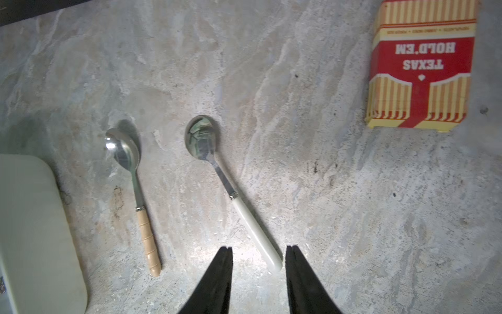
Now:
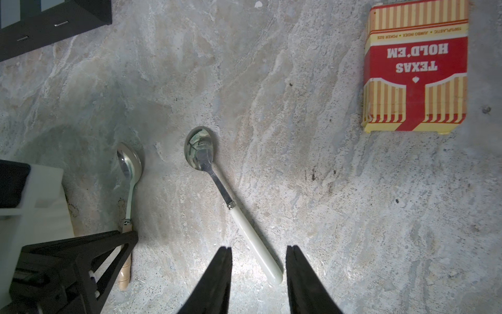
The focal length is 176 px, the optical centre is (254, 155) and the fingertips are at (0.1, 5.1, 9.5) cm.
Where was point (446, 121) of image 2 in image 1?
[447, 119]
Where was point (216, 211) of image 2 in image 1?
[217, 201]
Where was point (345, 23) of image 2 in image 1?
[354, 15]
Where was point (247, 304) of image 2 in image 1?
[246, 290]
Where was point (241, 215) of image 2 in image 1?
[243, 205]
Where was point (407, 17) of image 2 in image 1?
[418, 12]
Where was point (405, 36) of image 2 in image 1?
[414, 32]
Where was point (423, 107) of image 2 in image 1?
[426, 106]
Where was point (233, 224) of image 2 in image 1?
[234, 214]
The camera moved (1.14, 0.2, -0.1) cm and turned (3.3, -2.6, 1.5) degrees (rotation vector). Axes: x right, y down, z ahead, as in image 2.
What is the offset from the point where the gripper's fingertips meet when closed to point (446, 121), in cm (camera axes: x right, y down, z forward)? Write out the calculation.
Match in image 1: (447, 119)
Lens distortion: small
Corrected for the turn = (447, 119) rotated by (-3.3, 2.6, -1.5) degrees = (462, 123)
Parallax in x = 462 − 446 = 16 px
Pixels from centre = 462 − 254 = 208 px
Depth = (focal length × move right − pixels from centre × move ahead) / parallax = (176 × 1.14 − 208 × (-0.1)) / 16 = (200.64 − (-20.8)) / 16 = 221.44 / 16 = 13.8 cm
Right of the camera ≈ 15.1 cm
Down from the camera ≈ -2.5 cm
From the fingertips = (right, down, depth) − fingertips = (15.1, -2.5, 13.8) − (0.1, 5.1, 9.5) = (15.0, -7.6, 4.3) cm
Between the fingers? no
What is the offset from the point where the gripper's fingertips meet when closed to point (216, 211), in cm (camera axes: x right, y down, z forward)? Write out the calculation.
Match in image 1: (217, 201)
Lens distortion: small
Corrected for the turn = (217, 201) rotated by (-3.3, 2.6, -1.5) degrees = (226, 212)
Parallax in x = 226 − 216 = 10 px
Pixels from centre = 226 − 254 = -28 px
Depth = (focal length × move right − pixels from centre × move ahead) / parallax = (176 × 1.14 − (-28) × (-0.1)) / 10 = (200.64 − 2.8) / 10 = 197.84 / 10 = 19.8 cm
Right of the camera ≈ -4.3 cm
Down from the camera ≈ 5.9 cm
From the fingertips = (right, down, depth) − fingertips = (-4.3, 5.9, 19.8) − (0.1, 5.1, 9.5) = (-4.4, 0.8, 10.3) cm
Between the fingers? no
